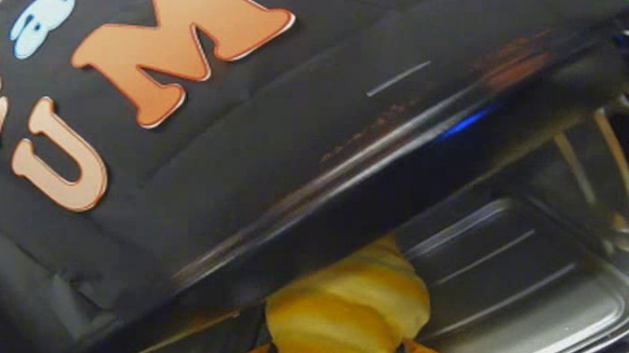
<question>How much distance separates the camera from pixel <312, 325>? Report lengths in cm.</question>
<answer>12.0 cm, roughly.</answer>
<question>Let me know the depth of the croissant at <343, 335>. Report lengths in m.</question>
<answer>Somewhere near 0.116 m.</answer>
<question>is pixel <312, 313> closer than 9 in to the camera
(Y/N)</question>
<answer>Y.</answer>
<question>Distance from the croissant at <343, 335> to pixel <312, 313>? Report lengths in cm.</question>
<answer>approx 1.5 cm</answer>
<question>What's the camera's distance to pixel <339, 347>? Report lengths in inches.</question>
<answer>4.5 in or so.</answer>
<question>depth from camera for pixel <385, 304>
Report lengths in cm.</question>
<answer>About 12.8 cm from the camera.</answer>
